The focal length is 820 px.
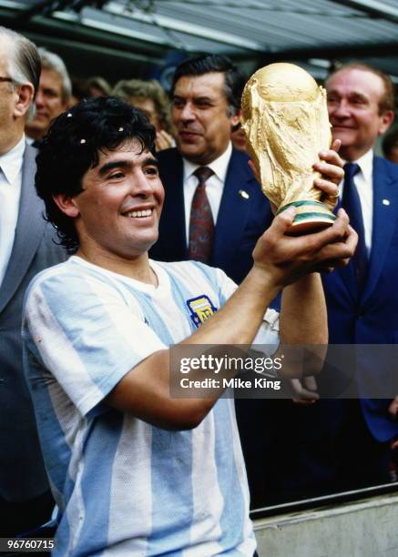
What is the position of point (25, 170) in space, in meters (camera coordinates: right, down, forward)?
(-0.56, -0.35, 2.66)

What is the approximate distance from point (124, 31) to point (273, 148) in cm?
562

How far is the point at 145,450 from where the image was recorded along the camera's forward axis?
1.61m

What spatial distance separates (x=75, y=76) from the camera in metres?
7.13

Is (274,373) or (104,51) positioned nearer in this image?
(274,373)

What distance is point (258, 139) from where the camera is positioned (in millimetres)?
1847

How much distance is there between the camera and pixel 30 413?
2561 mm

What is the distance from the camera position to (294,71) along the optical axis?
1.83m

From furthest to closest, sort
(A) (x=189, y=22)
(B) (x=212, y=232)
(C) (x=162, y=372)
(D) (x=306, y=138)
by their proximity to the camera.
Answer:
(A) (x=189, y=22), (B) (x=212, y=232), (D) (x=306, y=138), (C) (x=162, y=372)

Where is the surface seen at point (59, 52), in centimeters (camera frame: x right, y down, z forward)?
(-118, -191, 694)

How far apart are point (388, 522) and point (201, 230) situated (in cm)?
128

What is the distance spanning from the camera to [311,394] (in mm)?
3016

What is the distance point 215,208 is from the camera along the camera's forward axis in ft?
10.7

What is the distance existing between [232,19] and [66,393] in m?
5.55

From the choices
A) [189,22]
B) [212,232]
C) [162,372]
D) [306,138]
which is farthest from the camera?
[189,22]

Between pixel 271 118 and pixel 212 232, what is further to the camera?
pixel 212 232

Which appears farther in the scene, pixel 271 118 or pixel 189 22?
pixel 189 22

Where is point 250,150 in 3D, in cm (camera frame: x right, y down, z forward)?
(12, -29, 188)

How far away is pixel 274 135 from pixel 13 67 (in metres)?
1.23

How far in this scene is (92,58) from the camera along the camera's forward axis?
286 inches

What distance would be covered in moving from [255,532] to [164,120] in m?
2.61

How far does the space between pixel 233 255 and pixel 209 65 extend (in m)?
0.96

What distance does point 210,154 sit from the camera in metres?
3.37
